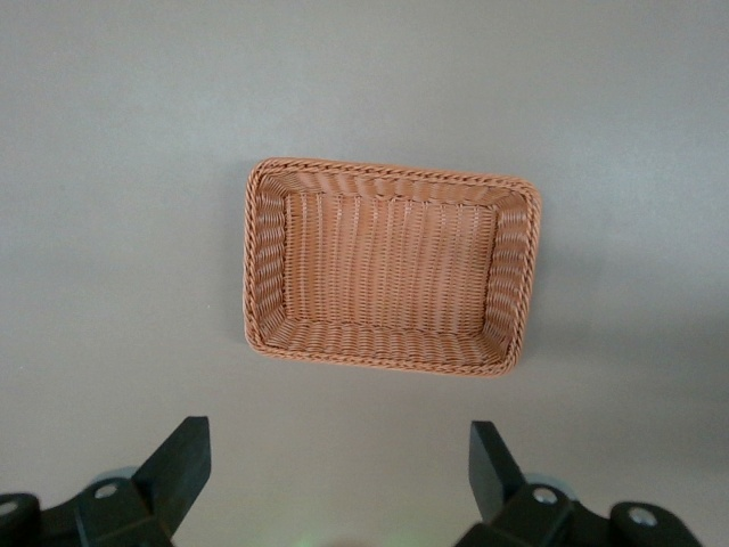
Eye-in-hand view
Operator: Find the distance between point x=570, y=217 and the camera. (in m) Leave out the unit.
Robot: 0.570
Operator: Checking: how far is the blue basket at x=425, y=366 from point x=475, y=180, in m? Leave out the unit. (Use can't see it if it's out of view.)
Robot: can't see it
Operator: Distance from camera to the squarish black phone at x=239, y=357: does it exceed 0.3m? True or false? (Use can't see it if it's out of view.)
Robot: can't see it
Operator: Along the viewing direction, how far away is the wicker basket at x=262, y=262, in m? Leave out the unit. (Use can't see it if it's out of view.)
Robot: 0.552
